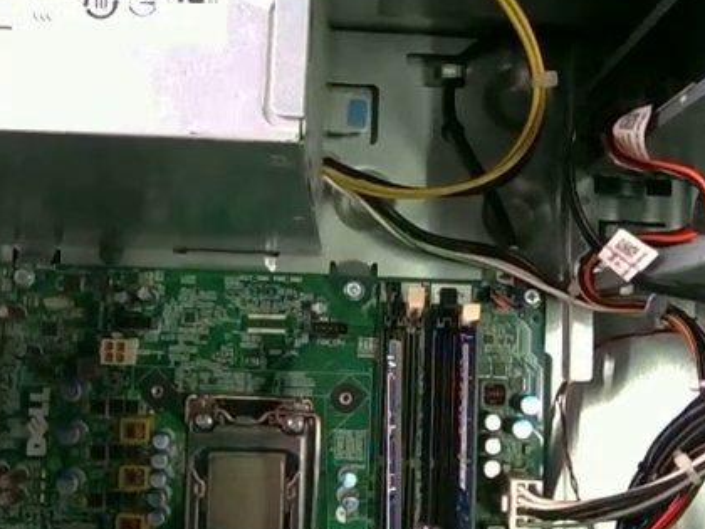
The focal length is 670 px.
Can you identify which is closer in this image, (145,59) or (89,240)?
(145,59)

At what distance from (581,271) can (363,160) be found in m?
0.10

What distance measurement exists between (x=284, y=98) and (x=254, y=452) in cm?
16.3

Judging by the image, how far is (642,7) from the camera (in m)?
0.26

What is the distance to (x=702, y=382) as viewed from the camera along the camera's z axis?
0.745 feet

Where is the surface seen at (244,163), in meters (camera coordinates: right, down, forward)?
(-0.024, -0.022, 0.147)

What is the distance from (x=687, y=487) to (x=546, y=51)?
18.5cm

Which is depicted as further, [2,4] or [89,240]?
[89,240]

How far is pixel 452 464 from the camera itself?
252 millimetres

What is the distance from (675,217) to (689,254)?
10.9 cm

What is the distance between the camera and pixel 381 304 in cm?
26.8

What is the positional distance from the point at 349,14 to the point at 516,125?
0.277 ft

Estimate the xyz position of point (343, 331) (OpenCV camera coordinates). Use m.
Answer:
(-0.004, 0.027, 0.262)

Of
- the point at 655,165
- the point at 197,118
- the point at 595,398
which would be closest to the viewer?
the point at 197,118

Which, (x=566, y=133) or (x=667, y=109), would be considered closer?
(x=667, y=109)

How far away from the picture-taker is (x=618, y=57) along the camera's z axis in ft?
0.84

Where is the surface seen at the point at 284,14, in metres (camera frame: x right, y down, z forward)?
(-0.013, -0.049, 0.135)

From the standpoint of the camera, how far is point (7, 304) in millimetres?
265

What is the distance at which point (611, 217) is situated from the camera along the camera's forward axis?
28.1 centimetres

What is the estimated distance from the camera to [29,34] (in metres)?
0.13

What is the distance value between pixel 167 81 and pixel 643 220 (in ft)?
0.72

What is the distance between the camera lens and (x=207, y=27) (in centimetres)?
13.4

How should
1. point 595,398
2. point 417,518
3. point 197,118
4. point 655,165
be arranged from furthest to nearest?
point 595,398 → point 417,518 → point 655,165 → point 197,118
